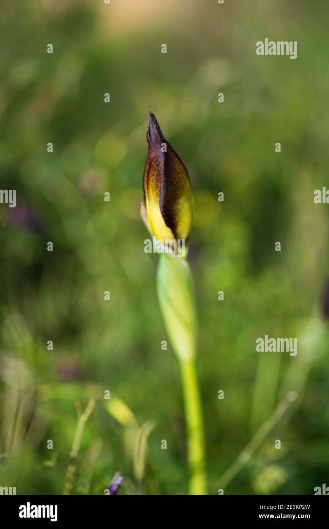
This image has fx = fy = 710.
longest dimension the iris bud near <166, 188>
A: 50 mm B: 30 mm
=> A
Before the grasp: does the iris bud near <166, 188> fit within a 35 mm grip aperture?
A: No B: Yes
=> B
